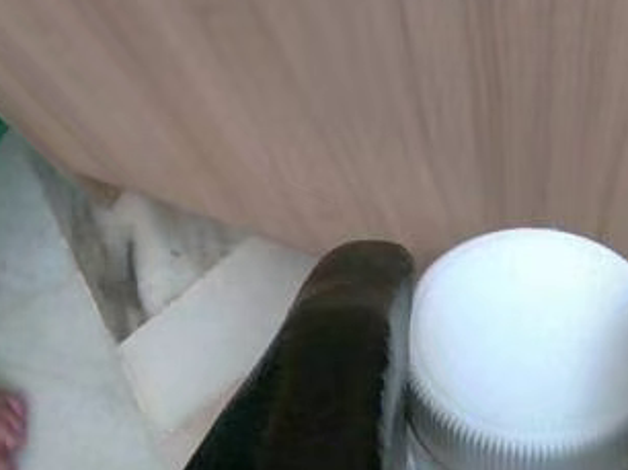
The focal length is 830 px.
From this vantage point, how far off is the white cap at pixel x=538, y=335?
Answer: 8.2 centimeters.
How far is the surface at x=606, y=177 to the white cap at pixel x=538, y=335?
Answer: Estimated: 33.8 centimeters.
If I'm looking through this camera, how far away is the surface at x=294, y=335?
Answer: Estimated at 7.2 centimeters.
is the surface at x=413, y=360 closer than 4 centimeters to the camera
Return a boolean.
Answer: False
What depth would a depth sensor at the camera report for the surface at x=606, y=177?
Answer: About 39.6 centimeters.
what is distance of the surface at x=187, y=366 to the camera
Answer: Around 83.2 centimeters.
